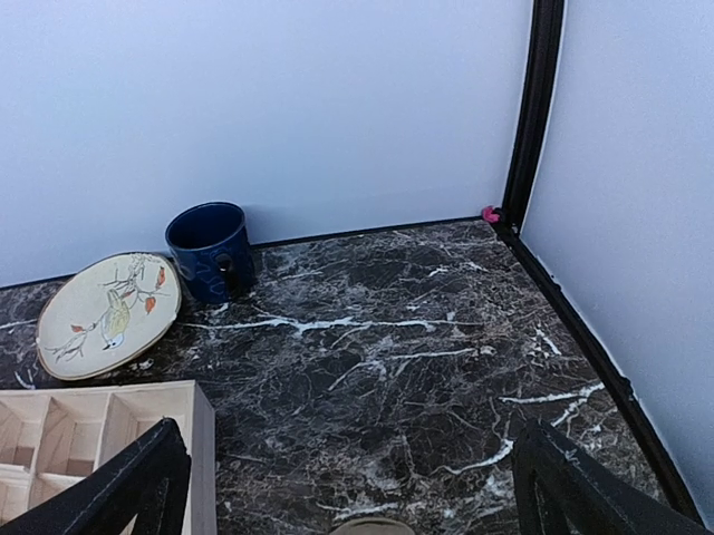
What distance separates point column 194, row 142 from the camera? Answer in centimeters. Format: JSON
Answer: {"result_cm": 41.9}
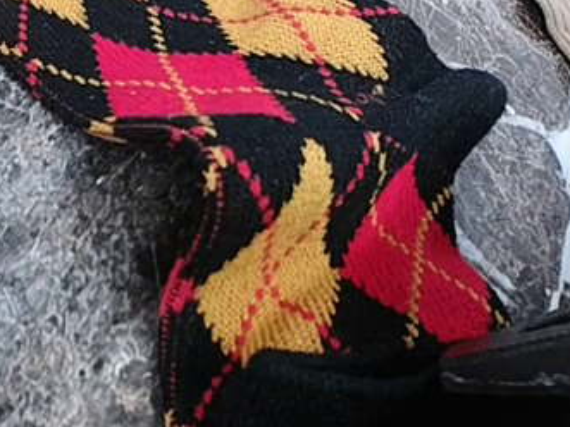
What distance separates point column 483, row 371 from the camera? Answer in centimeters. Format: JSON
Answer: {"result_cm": 9.0}
